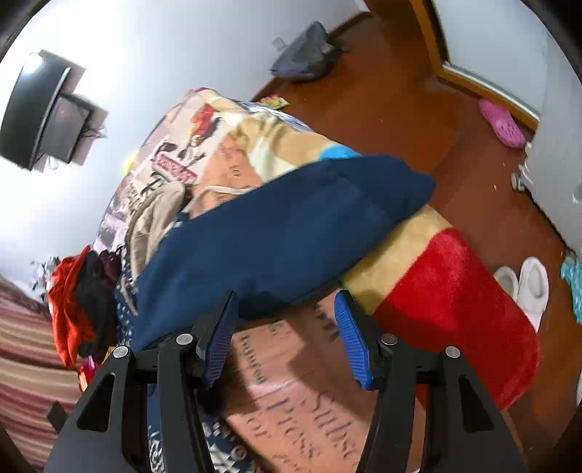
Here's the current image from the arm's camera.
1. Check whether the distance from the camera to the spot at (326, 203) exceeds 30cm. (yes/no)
no
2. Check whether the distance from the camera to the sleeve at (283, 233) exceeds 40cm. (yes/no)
no
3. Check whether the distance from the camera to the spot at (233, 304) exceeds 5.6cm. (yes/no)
yes
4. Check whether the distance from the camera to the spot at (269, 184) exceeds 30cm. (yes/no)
no
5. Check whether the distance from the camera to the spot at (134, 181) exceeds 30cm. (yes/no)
yes
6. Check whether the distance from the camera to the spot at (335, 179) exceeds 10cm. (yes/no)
yes
